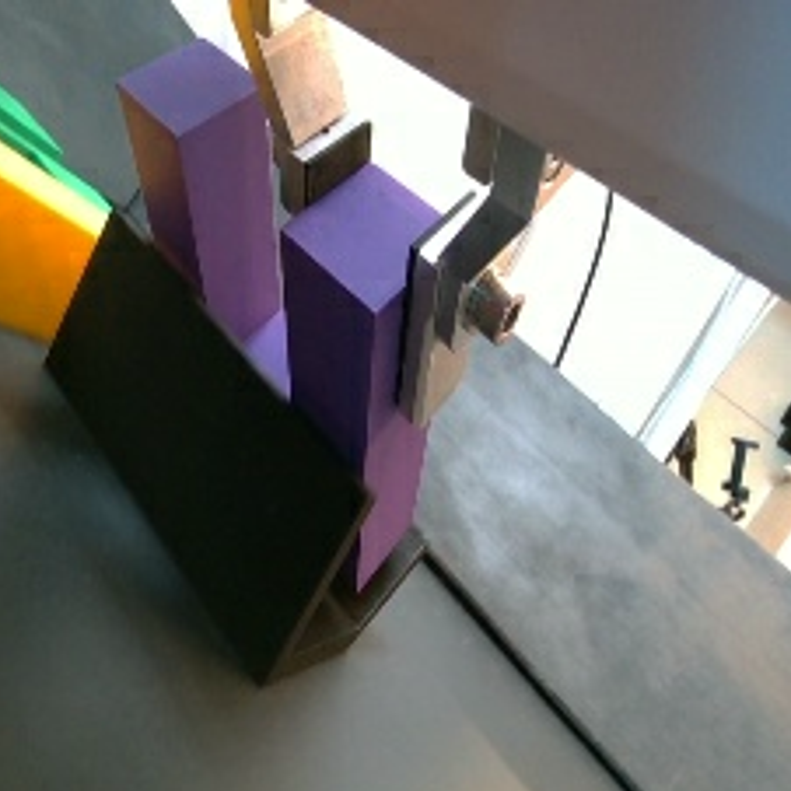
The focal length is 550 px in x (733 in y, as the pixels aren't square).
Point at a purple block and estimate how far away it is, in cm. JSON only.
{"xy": [197, 124], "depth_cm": 14.2}
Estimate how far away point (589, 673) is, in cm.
33.5
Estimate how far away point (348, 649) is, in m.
0.198
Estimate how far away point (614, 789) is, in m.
0.298
